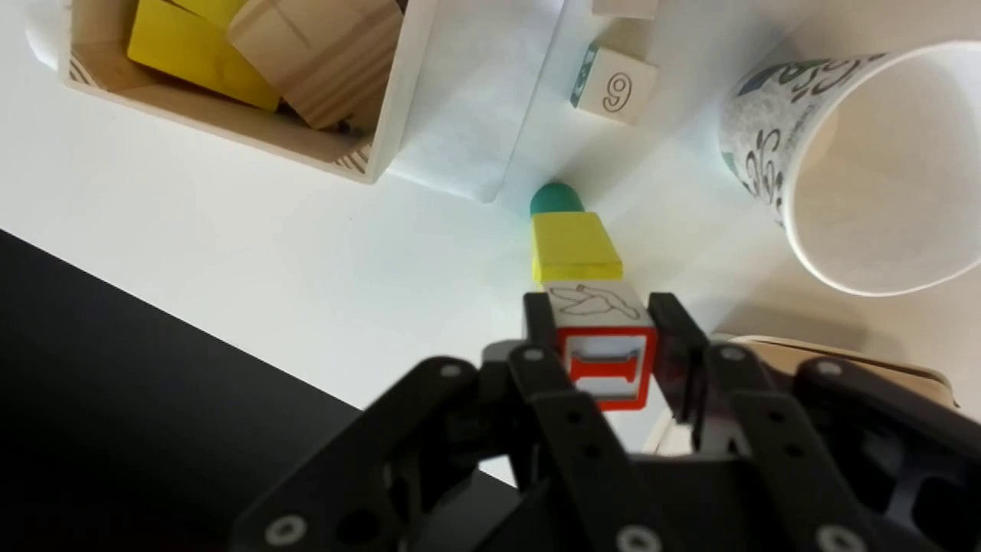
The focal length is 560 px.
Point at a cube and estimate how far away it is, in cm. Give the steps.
Pixel: (615, 83)
Edges: (579, 73), (649, 97)
Size in pixels = √((649 - 579)² + (97 - 73)²) = 74 px
True size ≈ 3.4 cm
Depth = focal length · true size / size in pixels = 560 · 3.4 / 74 = 25.7 cm
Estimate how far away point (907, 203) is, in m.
0.238
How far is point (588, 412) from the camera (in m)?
0.098
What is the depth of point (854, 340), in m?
0.348
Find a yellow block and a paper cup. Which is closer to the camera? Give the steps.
Yellow block: pixel (573, 251), depth ≈ 20.9 cm
Paper cup: pixel (849, 139), depth ≈ 27.9 cm
Depths: 20.9 < 27.9
Closer: yellow block
